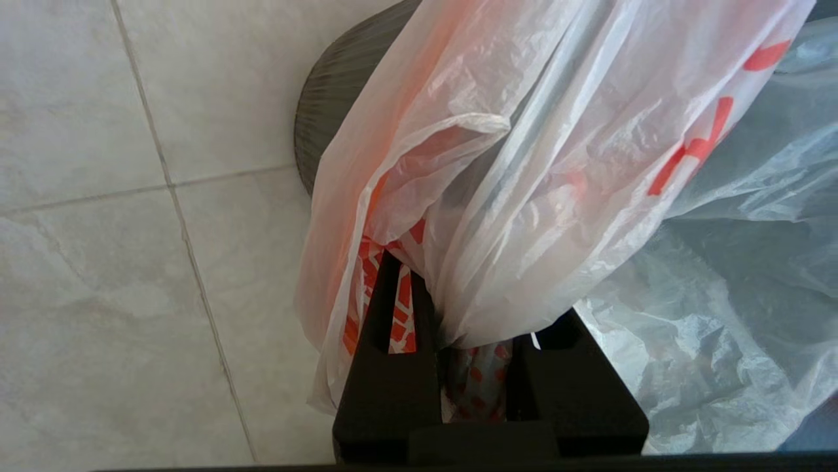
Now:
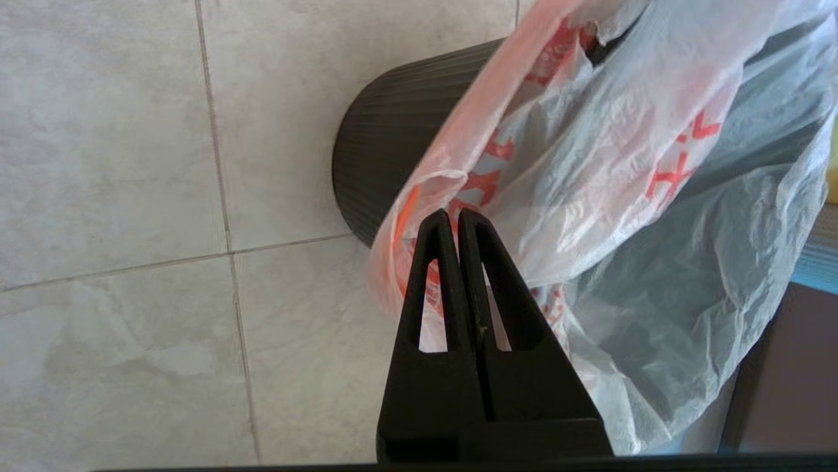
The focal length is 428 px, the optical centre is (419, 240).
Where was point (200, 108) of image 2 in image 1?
[107, 20]
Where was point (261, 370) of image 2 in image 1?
[225, 312]
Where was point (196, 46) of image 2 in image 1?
out of view
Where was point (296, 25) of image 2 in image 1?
out of view
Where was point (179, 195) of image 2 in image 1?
[101, 122]
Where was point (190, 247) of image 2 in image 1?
[123, 180]
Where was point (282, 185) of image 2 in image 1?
[218, 107]
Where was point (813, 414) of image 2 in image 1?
out of view
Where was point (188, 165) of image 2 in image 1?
[106, 87]
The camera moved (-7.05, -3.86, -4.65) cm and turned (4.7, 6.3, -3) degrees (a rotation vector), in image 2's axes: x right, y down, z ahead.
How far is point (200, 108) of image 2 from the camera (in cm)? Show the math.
Match in image 1: (107, 20)
Lens distortion: small
Corrected for the turn = (107, 20) rotated by (-4.7, -6.3, 3) degrees = (56, 28)
Parallax in x = 56 - 200 = -144 px
Pixels from centre = 56 - 419 = -363 px
Depth = (focal length × move right - pixels from centre × move ahead) / parallax = (428 × (-7.05) - (-363) × (-4.65)) / (-144) = (-3017.4 - 1687.95) / (-144) = -4705.35 / (-144) = 32.7 cm
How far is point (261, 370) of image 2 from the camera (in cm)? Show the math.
Match in image 1: (225, 312)
Lens distortion: small
Corrected for the turn = (225, 312) rotated by (-4.7, -6.3, 3) degrees = (156, 342)
Parallax in x = 156 - 261 = -105 px
Pixels from centre = 156 - 419 = -263 px
Depth = (focal length × move right - pixels from centre × move ahead) / parallax = (428 × (-7.05) - (-263) × (-4.65)) / (-105) = (-3017.4 - 1222.95) / (-105) = -4240.35 / (-105) = 40.4 cm
